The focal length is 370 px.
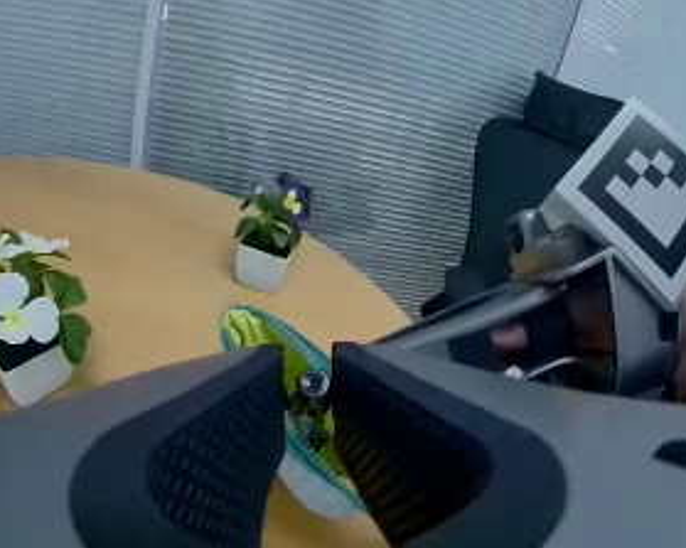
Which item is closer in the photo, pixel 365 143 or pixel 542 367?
pixel 542 367

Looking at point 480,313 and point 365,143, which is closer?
point 480,313

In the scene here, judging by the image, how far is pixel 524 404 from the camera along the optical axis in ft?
0.25

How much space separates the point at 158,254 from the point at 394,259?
0.82 meters

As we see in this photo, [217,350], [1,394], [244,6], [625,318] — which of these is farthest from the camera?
[244,6]

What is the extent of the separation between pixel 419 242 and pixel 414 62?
0.54 metres

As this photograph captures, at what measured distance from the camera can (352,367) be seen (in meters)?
0.11

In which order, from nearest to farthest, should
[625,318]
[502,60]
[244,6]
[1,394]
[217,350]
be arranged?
[625,318] < [1,394] < [217,350] < [244,6] < [502,60]

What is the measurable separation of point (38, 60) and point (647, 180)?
1.13 m

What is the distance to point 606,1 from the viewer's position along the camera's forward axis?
2.526ft

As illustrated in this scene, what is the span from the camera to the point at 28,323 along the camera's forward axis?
0.706 feet

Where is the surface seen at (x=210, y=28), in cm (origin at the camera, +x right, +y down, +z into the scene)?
(-30.9, -56.1, 69.7)

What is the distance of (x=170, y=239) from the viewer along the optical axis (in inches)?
20.06

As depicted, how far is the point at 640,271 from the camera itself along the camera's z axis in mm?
125

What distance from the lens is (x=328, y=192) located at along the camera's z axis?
1.01m

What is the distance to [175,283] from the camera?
0.45 m

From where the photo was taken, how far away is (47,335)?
0.739 feet

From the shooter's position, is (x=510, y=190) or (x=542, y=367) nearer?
(x=542, y=367)

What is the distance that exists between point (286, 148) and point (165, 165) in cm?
33.1

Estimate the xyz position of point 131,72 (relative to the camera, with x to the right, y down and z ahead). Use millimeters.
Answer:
(-515, -465, 716)

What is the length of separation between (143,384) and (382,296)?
502 mm

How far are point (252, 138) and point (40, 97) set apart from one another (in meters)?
0.59

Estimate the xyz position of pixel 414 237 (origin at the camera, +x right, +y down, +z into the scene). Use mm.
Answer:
(219, -108, 1141)
